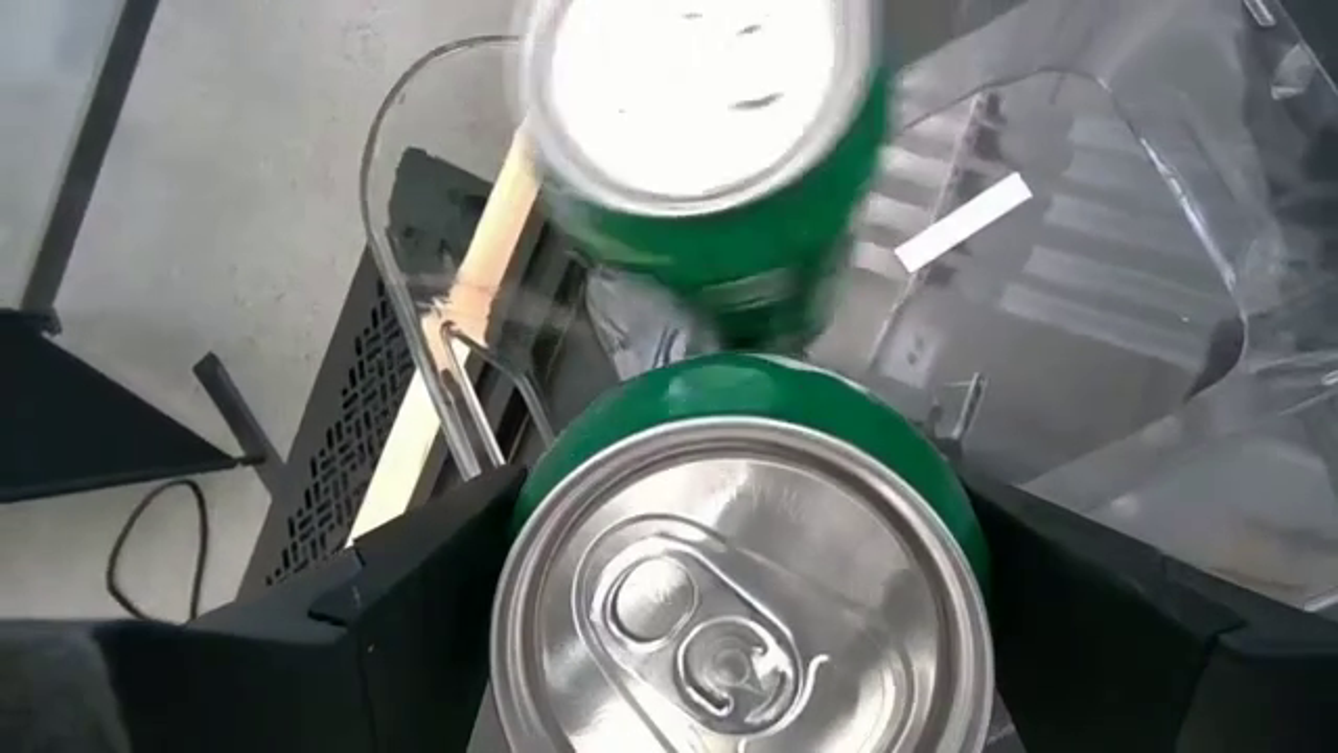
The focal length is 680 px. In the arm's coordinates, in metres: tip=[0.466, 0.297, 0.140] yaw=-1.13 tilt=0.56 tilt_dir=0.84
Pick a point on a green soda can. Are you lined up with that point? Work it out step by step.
Green soda can: pixel (732, 607)
Spot straight below the gripper: (738, 500)
Error right in the image ≈ 0.005 m
Error up in the image ≈ -0.011 m
Image right, in the arm's axes = (cos(yaw), sin(yaw)) = (cos(-1.13), sin(-1.13)) = (0.427, -0.904)
Image up, in the arm's axes = (-sin(yaw), cos(yaw)) = (0.904, 0.427)
Move = error right · image right + error up · image up = 0.005 · (0.427, -0.904) + (-0.011) · (0.904, 0.427) = (-0.008, -0.009) m
New position = tip + move = (0.466, 0.297) + (-0.008, -0.009) = (0.458, 0.288) m
Distance to move = √((-0.008)² + (-0.009)²) = 0.012 m
Lined up (within 0.02 m)? 0.012 < 0.02, so yes
